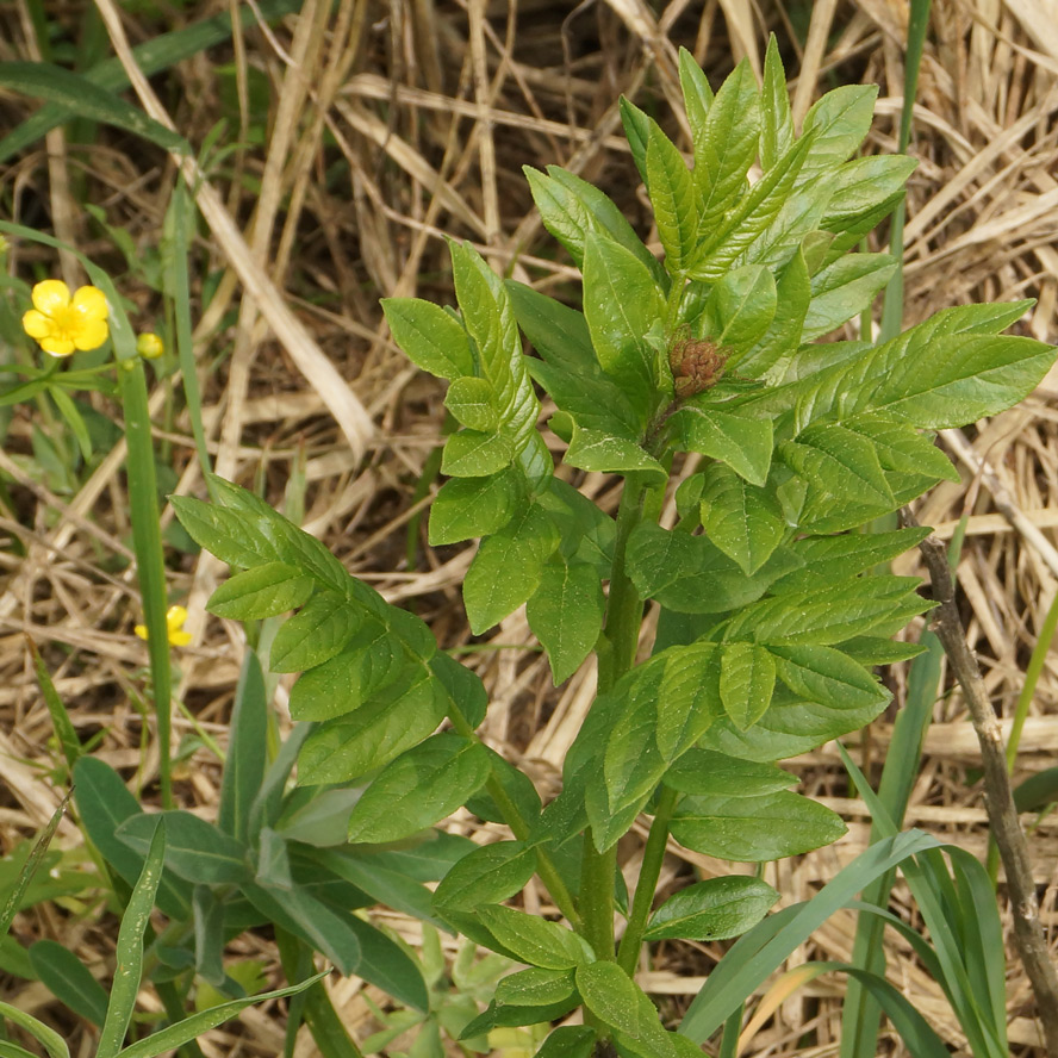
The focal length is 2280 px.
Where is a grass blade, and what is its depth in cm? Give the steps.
Position in the image: (789, 933)
Edge pixels: (679, 1026), (916, 829)
Apparent span = sqrt((916 - 679)^2 + (1026 - 829)^2) = 308 px
True span ≈ 8.9 cm
Distance = focal length * true span / apparent span = 2280 * 8.9 / 308 = 65.9 cm
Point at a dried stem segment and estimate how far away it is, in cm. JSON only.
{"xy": [1009, 834], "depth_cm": 74.2}
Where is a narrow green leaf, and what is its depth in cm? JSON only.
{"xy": [129, 956], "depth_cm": 59.6}
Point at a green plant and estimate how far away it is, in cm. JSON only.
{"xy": [586, 592], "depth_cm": 54.2}
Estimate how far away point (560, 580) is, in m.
0.541
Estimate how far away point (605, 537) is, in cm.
56.2
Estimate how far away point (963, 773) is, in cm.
95.6
